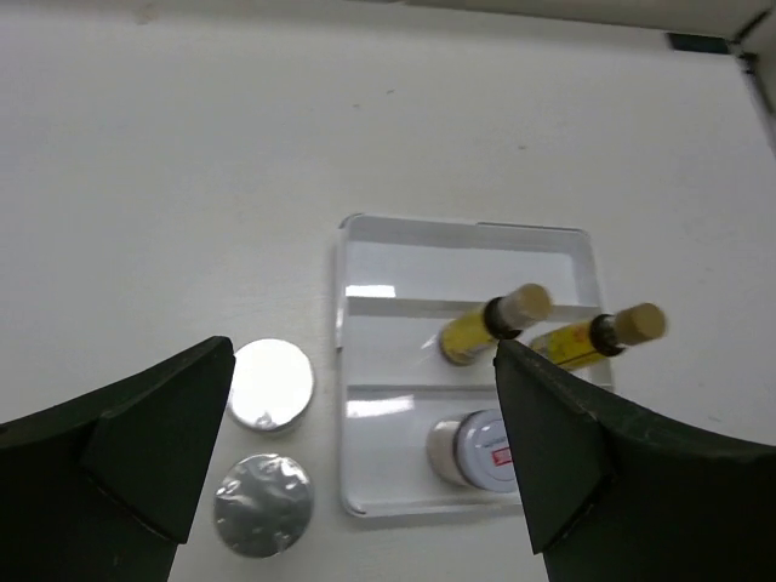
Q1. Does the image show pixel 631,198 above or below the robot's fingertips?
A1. Above.

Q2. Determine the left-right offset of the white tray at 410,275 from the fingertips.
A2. 0.036 m to the right.

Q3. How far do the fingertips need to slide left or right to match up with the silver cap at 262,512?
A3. 0.061 m to the left.

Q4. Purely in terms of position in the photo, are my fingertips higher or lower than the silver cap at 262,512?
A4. Higher.

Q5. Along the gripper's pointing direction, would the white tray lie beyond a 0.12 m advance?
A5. Yes.

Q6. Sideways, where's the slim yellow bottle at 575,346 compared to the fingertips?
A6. 0.173 m to the right.

